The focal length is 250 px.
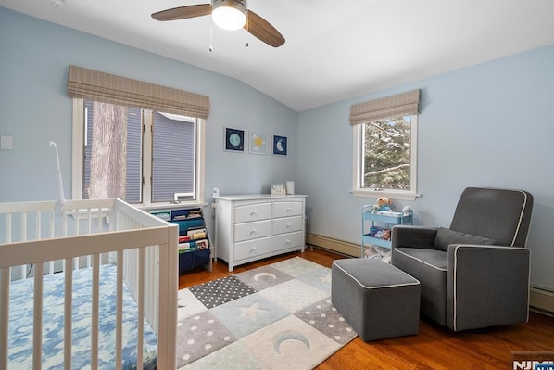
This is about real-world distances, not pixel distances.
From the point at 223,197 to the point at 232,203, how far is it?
0.63 ft

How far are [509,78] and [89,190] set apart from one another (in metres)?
4.01

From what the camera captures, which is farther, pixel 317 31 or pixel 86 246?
pixel 317 31

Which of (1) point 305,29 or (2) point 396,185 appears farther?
(2) point 396,185

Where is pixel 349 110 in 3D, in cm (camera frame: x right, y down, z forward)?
(98, -101, 341)

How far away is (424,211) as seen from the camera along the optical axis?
9.08 feet

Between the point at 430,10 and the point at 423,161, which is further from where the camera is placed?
the point at 423,161

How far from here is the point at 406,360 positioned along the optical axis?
1.52m

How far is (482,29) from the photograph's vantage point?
2011 mm

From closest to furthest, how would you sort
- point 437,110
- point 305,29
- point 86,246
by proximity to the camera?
1. point 86,246
2. point 305,29
3. point 437,110

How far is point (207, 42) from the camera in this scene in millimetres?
2440

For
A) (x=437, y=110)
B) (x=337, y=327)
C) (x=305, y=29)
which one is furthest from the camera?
(x=437, y=110)

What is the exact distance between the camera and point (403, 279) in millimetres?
1748

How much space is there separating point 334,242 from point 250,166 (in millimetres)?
1603

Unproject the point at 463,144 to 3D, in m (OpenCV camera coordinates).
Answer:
(1.84, -0.41, 2.50)

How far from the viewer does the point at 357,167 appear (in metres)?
3.36

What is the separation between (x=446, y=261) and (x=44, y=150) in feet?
11.1

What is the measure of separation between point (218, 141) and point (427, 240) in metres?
2.54

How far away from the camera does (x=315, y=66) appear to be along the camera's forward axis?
2838 mm

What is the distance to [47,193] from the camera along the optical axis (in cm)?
217

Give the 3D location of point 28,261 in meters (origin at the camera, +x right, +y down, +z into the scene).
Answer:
(-0.73, 0.22, 0.73)

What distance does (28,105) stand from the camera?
2.07 metres

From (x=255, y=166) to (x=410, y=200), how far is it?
6.63 feet
